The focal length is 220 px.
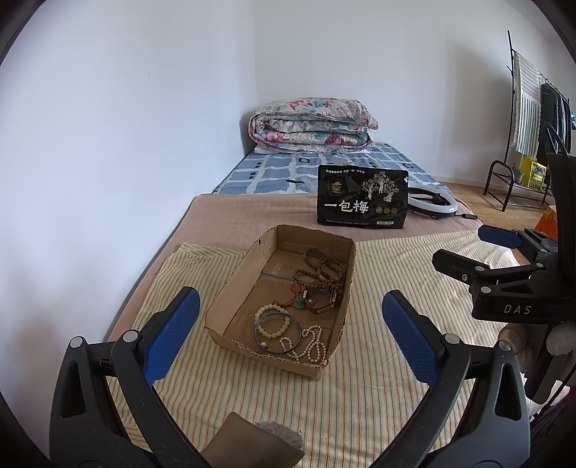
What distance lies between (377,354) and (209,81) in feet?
3.179

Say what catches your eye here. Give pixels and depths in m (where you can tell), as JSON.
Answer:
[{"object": "white bead string", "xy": [310, 347]}, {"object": "folded floral quilt", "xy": [310, 124], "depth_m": 1.156}, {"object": "black snack bag", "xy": [362, 198], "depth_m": 0.531}, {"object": "green pendant", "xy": [299, 302], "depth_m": 0.353}, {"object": "pale bead bracelet", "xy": [272, 320]}, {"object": "open cardboard box", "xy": [230, 288], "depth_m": 0.326}]

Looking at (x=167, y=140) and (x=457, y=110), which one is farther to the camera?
(x=457, y=110)

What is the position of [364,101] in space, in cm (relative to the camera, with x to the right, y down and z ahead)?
(58.3, -97.5, 145.0)

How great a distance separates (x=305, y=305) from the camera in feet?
1.145

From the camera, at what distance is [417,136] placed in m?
1.542

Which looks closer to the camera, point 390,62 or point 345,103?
point 345,103

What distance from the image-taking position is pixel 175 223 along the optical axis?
579 millimetres

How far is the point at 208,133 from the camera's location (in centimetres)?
75.7

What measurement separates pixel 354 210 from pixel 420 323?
19.02 inches

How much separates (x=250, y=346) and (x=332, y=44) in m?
1.833

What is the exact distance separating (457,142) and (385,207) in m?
1.787

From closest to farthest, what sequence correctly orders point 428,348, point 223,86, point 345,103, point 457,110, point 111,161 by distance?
point 428,348 < point 111,161 < point 223,86 < point 345,103 < point 457,110

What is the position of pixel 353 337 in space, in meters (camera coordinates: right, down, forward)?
(0.098, 0.167, 0.297)

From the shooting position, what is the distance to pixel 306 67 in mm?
1345

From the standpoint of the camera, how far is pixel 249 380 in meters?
0.246

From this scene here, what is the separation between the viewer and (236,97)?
102.6 cm

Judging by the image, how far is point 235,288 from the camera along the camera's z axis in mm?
339
